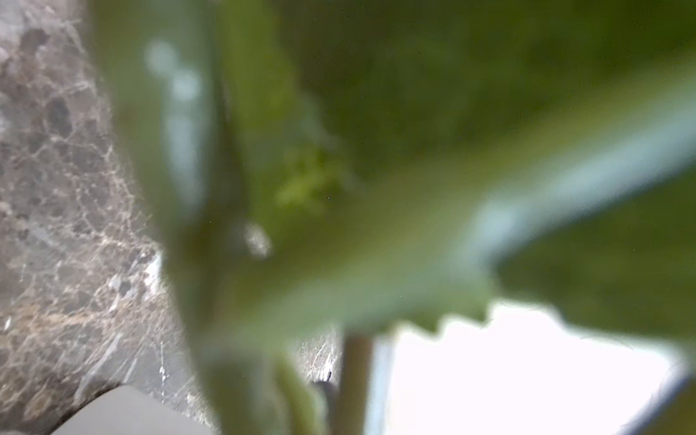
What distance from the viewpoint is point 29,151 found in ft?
0.342

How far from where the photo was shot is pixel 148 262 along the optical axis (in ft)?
0.525

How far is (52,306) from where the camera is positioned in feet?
0.397

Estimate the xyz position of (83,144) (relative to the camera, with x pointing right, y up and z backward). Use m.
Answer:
(-0.080, 0.020, -0.120)

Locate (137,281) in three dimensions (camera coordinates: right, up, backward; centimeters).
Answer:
(-7.8, -2.2, -15.6)

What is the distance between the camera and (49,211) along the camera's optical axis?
0.113 meters

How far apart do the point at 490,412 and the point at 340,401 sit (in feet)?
2.171

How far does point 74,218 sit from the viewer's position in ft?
0.403

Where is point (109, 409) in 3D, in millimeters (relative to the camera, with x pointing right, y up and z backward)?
(-79, -58, -142)

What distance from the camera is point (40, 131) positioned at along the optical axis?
106mm

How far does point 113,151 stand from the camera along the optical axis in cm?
13.2

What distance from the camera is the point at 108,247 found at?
13.8cm

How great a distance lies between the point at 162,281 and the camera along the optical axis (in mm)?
170

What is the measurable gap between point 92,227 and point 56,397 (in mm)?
49
